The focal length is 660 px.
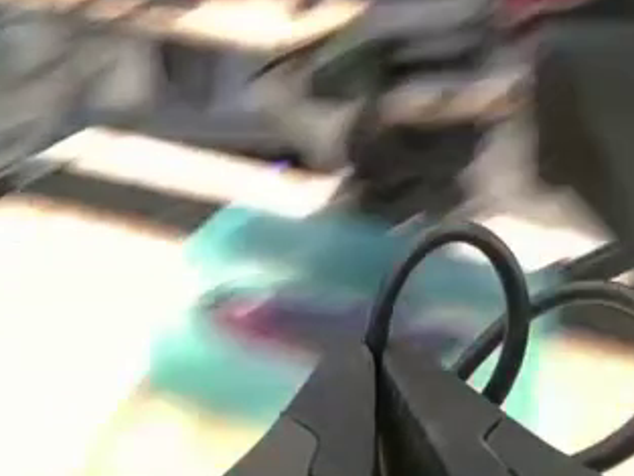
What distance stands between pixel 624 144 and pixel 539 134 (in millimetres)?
20

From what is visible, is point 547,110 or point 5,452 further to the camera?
point 5,452

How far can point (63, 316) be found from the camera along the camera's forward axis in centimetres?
48.3

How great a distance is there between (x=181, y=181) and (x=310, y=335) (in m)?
0.320

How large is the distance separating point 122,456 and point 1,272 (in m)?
0.229

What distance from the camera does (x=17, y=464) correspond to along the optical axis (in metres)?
0.360

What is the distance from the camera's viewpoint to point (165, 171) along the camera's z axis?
2.354 feet

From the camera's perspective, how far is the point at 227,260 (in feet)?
1.780

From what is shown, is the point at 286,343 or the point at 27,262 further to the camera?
the point at 27,262

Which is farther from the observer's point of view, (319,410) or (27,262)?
(27,262)

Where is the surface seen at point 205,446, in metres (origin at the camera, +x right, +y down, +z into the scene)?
(-0.066, 0.124, 0.387)

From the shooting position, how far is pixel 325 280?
54.1cm

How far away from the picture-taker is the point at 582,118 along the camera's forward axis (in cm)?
15.5

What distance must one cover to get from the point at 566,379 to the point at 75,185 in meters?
0.482

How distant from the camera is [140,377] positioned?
1.429ft

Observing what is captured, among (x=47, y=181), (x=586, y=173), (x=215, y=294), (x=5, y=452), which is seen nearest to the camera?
(x=586, y=173)

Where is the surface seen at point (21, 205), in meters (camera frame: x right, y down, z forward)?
(-0.284, -0.031, 0.629)

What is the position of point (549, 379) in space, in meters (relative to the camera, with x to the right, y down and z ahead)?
(0.172, 0.105, 0.481)

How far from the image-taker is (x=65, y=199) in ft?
2.053

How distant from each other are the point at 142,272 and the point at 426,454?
501 mm

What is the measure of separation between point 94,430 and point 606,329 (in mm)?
404

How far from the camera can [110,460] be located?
0.370 meters

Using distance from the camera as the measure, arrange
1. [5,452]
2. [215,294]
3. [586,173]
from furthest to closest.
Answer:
[215,294], [5,452], [586,173]
